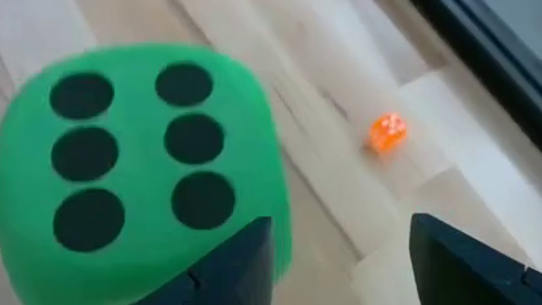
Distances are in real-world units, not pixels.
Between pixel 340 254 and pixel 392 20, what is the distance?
15.7 cm

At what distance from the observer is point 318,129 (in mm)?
224

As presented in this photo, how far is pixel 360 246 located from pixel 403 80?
10.6 cm

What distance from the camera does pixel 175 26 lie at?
24.6 cm

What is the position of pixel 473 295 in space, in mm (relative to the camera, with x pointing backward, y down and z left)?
(-70, 25, -35)

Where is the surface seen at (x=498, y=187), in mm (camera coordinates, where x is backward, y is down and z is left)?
(-218, 19, -123)

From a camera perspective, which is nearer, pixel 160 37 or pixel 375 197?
pixel 375 197

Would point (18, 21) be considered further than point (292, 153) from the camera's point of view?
Yes

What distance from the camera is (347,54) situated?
0.249 metres

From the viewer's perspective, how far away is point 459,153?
22.5 cm

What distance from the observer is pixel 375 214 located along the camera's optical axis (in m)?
0.204

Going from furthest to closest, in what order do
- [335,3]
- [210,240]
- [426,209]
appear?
[335,3]
[426,209]
[210,240]

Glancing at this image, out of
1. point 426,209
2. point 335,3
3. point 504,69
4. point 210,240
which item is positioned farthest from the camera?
point 335,3

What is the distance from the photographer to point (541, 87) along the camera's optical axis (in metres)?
0.229

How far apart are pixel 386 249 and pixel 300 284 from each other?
0.045 meters

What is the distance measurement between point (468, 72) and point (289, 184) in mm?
137

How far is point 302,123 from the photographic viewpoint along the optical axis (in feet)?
0.738

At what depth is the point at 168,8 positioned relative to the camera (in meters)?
0.252

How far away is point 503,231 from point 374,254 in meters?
0.072

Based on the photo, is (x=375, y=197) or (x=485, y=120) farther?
(x=485, y=120)

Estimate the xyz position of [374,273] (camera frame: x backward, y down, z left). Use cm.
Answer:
(-19.1, 5.6, -4.8)

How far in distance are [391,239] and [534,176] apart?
0.316 ft

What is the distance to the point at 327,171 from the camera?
21.3 centimetres
